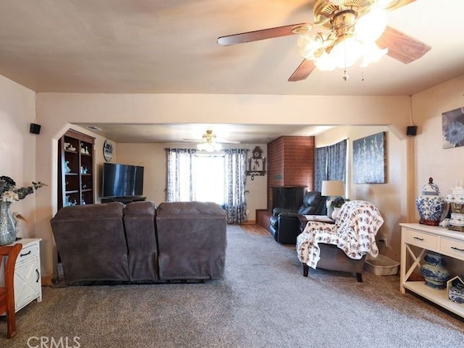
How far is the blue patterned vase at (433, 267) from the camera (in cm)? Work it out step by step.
Opposite edges: (435, 253), (435, 288)
Physical size ≈ 35.8 cm
Size in the image = 288 - 253 = 35 px
Focal length ≈ 250 px
Distance = focal length * physical size / size in the image = 250 * 35.8 / 35 = 255.7 cm
